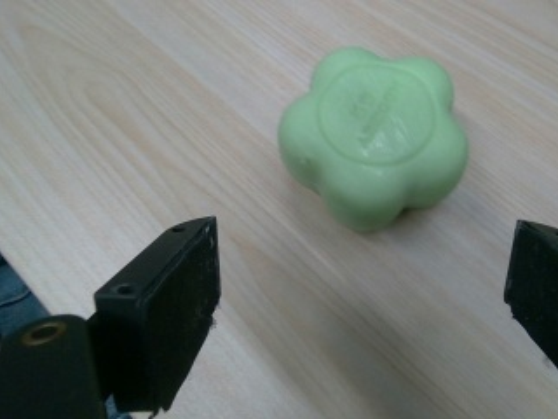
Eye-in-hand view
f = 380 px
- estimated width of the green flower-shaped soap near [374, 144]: 62 millimeters
